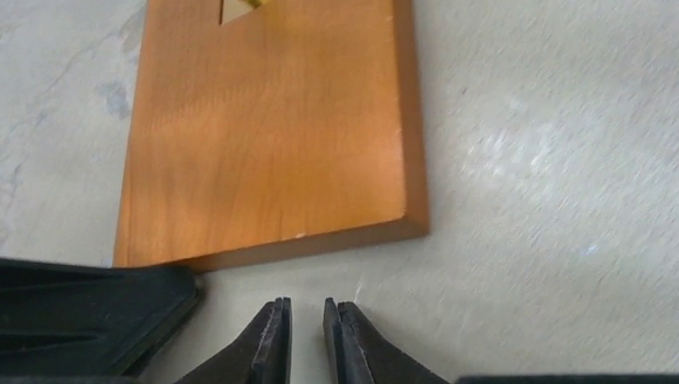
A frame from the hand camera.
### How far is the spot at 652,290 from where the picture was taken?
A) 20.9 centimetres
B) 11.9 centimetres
B

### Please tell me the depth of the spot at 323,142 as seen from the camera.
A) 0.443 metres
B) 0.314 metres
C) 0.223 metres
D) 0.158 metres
D

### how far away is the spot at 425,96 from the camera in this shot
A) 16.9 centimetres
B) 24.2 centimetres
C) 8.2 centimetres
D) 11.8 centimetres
A

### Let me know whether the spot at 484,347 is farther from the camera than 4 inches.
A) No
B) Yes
B

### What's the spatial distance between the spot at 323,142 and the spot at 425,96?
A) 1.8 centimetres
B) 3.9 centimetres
B

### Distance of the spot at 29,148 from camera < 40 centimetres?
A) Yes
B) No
A

